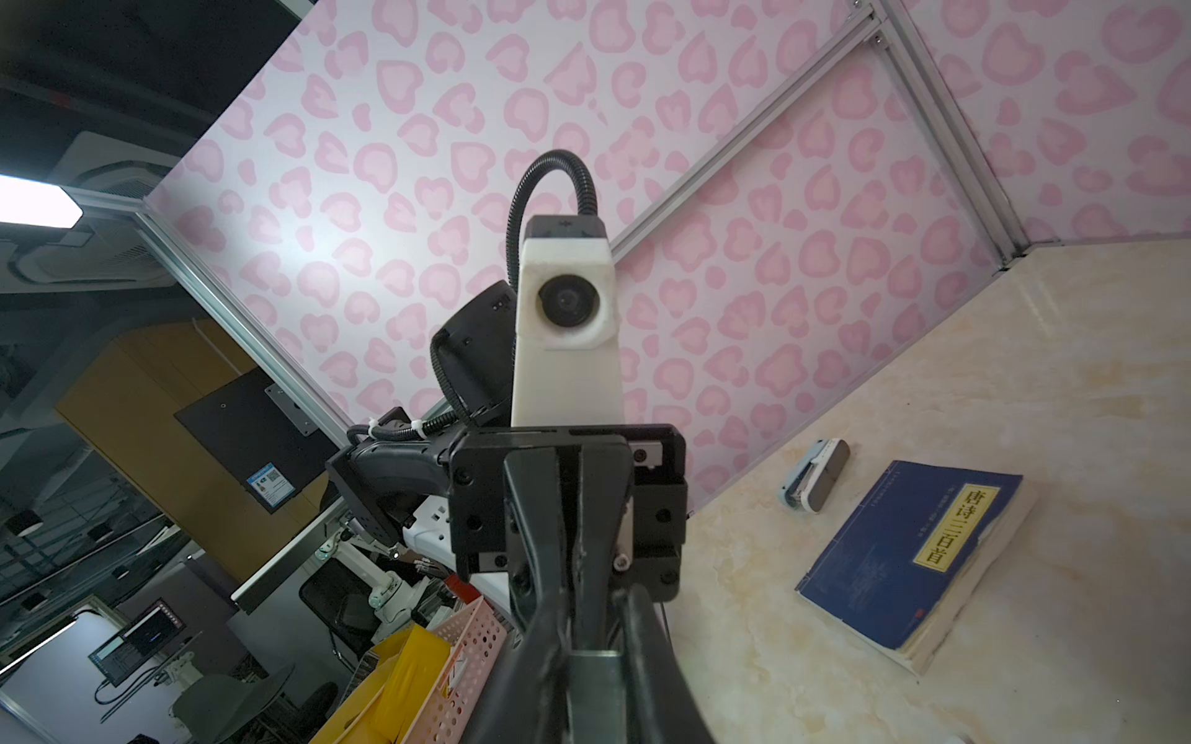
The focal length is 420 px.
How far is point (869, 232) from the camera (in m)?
0.675
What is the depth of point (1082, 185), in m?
0.531
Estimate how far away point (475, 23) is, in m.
0.620
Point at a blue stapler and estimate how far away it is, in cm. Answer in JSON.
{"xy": [804, 491], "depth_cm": 51.1}
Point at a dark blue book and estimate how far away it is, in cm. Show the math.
Position in the image: (895, 559)
Endpoints: (857, 632), (965, 470)
Span in pixels = √((965 - 857)² + (632 - 470)²) = 195 px
Physical span ≈ 18.3 cm
Distance from the camera = focal length · physical span / span in pixels = 420 · 18.3 / 195 = 39.4 cm
